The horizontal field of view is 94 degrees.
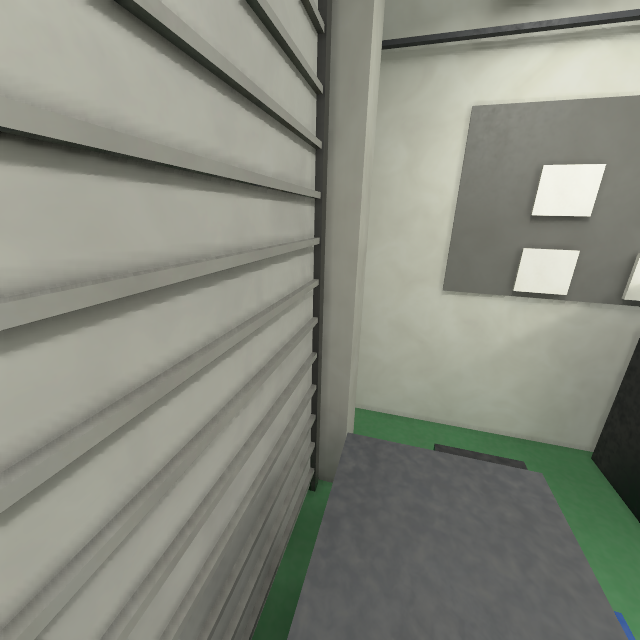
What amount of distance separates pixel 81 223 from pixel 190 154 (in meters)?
0.266

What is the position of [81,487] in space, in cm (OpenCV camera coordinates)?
(-39.6, 27.8, 49.5)

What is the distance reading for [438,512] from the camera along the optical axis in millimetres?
933

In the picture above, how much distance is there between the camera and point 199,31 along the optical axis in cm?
63.4

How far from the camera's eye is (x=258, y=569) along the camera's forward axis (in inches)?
50.01

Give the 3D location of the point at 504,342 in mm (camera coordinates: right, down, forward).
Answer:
(1538, 188, 2489)

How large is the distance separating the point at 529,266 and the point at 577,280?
0.355 m

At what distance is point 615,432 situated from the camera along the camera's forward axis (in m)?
2.263

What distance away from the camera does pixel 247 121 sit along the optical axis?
0.847m

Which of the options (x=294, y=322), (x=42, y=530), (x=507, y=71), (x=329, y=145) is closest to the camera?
(x=42, y=530)

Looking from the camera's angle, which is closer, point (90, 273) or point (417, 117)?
point (90, 273)

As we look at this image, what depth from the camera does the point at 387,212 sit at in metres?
2.429

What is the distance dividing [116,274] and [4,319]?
0.181 meters

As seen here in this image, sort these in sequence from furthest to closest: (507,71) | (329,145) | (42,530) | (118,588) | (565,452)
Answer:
(565,452)
(507,71)
(329,145)
(118,588)
(42,530)

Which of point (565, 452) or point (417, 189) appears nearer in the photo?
point (417, 189)

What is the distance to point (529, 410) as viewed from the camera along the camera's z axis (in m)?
2.605

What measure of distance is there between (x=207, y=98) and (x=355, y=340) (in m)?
1.499

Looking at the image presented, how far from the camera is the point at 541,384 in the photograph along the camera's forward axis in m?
2.511

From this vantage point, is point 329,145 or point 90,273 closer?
point 90,273

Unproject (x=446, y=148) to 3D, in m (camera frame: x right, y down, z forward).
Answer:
(0.926, -1.256, 2.186)

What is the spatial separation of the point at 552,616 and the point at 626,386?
2.306 meters

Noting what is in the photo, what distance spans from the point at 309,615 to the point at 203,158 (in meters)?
1.052

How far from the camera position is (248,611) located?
1.269 metres
